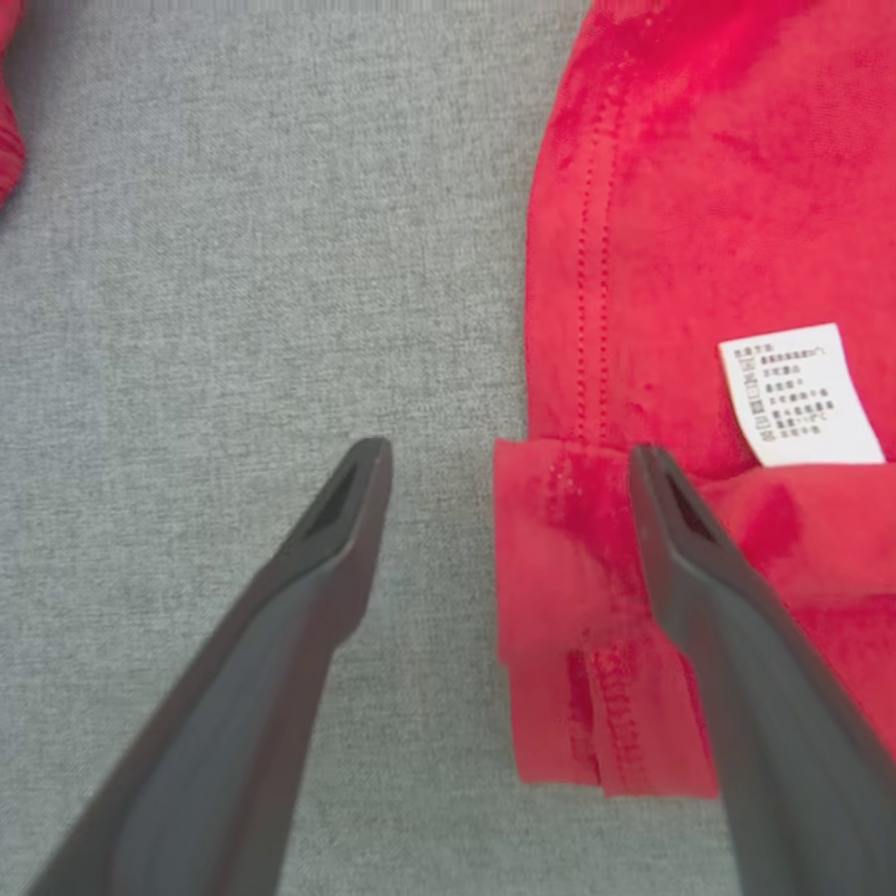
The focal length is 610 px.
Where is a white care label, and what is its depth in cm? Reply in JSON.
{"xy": [793, 393], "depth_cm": 12.6}
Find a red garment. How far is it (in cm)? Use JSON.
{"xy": [892, 169], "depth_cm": 12.9}
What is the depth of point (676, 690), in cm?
12.4
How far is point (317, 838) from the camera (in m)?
0.138
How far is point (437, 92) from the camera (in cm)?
14.4
